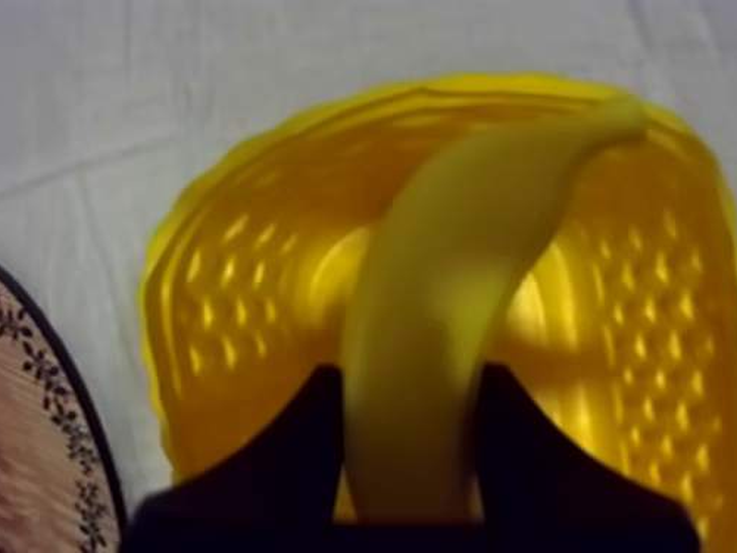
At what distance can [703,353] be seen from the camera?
17.1 cm

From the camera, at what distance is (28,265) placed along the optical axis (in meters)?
0.281

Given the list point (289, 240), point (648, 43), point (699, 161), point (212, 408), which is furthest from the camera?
point (648, 43)

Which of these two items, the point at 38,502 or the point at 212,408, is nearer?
the point at 212,408

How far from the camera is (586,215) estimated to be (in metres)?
0.229

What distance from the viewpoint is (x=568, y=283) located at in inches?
9.84

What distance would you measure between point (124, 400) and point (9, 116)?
184 millimetres

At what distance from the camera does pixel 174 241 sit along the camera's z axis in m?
0.164

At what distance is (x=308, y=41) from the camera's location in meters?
0.273

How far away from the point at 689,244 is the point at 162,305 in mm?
172

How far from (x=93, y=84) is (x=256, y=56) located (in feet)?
0.323

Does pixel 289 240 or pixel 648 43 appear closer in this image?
pixel 289 240

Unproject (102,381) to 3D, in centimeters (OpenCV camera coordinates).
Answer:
(-14.0, 5.4, 27.3)

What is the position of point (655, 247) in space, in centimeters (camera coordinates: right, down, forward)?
(10.5, -1.1, 19.3)

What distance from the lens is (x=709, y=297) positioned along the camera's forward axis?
0.165 m

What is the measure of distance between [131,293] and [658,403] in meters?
0.249

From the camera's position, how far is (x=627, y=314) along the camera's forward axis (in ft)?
0.726

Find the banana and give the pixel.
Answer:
(467,250)

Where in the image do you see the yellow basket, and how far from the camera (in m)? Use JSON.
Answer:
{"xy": [658, 355], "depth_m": 0.201}
